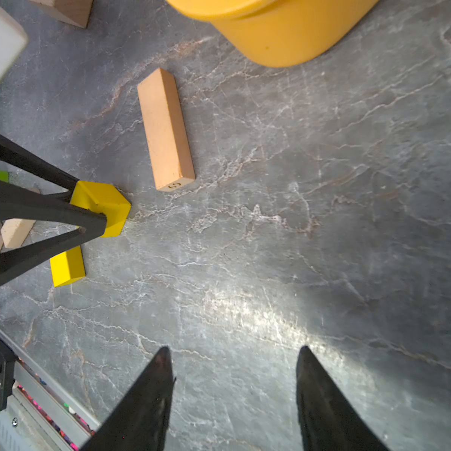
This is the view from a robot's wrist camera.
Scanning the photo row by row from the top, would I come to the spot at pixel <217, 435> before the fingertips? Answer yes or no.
No.
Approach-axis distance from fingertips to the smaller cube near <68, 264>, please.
~12.2 centimetres.
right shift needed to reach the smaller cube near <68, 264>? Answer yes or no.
No.
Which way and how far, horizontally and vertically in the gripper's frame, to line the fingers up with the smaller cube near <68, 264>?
14.8 centimetres left; 4.7 centimetres down.
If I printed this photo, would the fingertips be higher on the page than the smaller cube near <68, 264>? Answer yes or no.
No.
